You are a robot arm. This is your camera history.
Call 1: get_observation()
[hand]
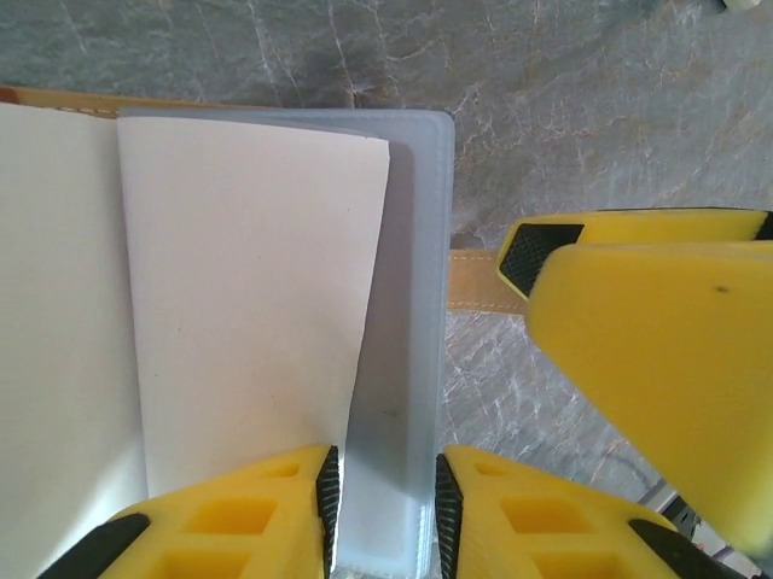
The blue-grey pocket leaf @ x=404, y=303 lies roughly 32 mm from the fingertips.
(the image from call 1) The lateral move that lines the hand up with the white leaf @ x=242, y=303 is 27 mm to the left.
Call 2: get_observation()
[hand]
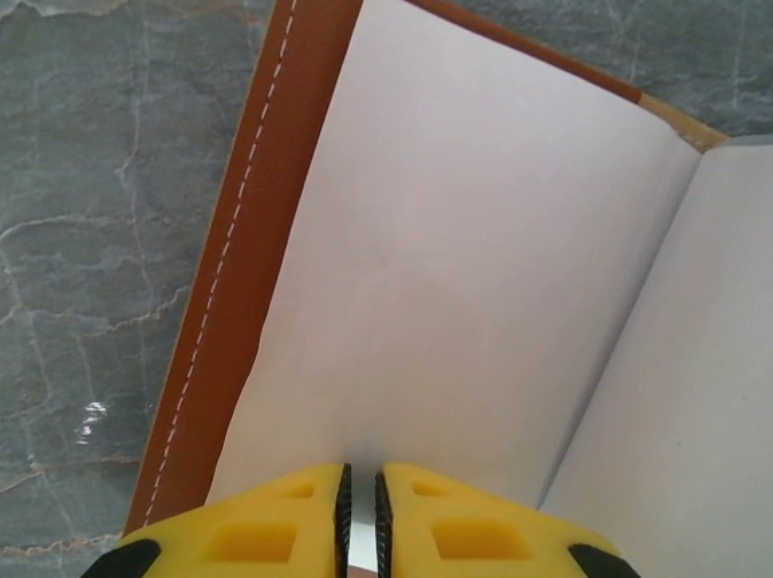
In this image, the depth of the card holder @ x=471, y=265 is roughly 87 mm.
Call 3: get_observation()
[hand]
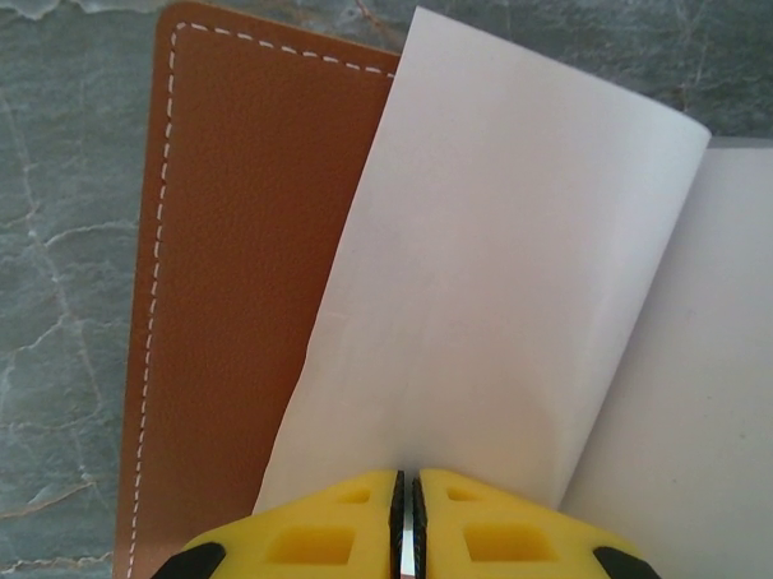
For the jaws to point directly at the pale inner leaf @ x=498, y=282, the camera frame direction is up.
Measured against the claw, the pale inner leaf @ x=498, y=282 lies right.
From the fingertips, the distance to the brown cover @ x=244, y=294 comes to 47 mm.
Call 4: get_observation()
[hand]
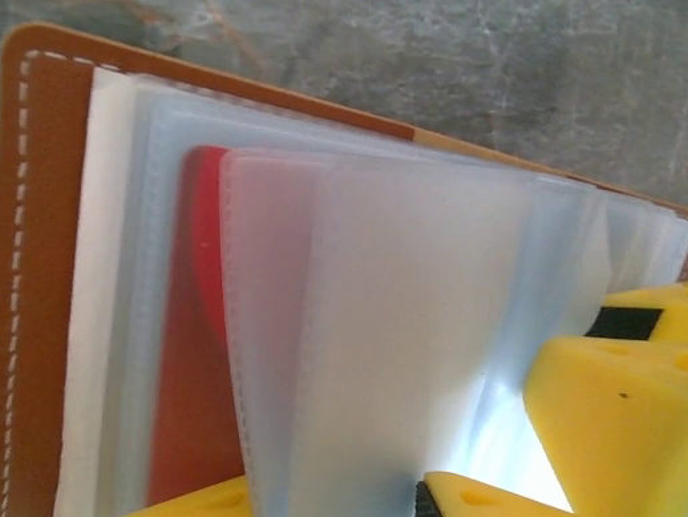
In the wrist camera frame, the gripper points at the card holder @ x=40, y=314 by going up.
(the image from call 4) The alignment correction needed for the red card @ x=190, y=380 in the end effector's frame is 25 mm to the left and 26 mm up.
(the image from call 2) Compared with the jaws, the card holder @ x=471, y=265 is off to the right.
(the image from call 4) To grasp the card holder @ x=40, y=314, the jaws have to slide left.
